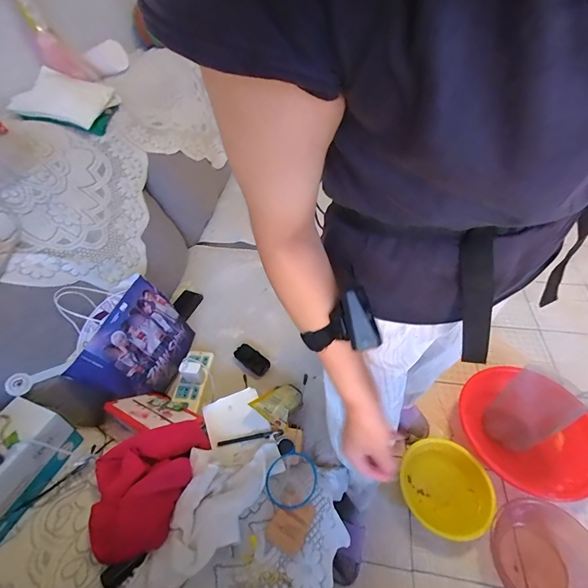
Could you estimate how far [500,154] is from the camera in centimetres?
18.4

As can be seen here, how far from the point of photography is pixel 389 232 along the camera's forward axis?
39.6 centimetres

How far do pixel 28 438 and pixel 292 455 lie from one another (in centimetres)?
47.3

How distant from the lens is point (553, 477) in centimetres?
93.1

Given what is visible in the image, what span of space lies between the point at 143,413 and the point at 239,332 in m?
0.351

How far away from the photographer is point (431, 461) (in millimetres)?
1027

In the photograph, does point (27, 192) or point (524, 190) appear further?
point (27, 192)

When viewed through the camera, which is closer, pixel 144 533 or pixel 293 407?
pixel 144 533

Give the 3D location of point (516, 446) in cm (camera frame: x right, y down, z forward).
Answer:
(70.5, 48.3, 101.6)

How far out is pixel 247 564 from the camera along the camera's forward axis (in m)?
0.522

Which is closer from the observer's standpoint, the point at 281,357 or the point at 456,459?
the point at 281,357

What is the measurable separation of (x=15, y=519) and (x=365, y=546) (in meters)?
0.854

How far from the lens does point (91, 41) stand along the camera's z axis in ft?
3.547

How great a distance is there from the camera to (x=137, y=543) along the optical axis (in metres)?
0.510

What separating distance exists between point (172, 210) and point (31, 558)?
3.158 ft

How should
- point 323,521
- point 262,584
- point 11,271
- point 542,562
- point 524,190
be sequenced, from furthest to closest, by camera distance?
1. point 542,562
2. point 11,271
3. point 323,521
4. point 262,584
5. point 524,190

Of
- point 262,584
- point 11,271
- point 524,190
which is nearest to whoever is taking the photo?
point 524,190

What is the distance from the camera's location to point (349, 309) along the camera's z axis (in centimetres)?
35.5

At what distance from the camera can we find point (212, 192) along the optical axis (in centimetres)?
137.2

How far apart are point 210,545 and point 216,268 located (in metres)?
0.825

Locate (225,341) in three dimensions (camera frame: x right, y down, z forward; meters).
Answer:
(-0.203, 0.141, 0.955)

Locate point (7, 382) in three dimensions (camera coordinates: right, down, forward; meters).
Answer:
(-0.539, 0.167, 0.602)

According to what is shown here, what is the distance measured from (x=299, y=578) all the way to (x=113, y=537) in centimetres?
30.1
